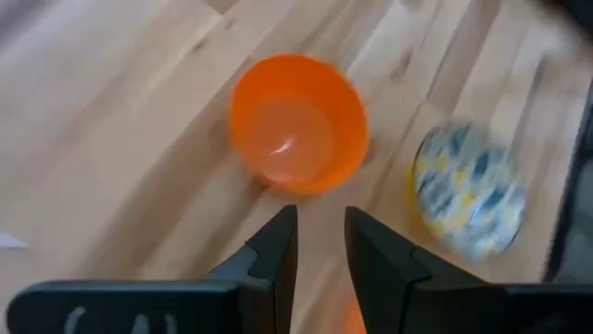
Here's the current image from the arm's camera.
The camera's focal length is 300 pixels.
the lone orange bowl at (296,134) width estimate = 12.0 cm
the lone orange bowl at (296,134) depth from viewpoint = 28.6 cm
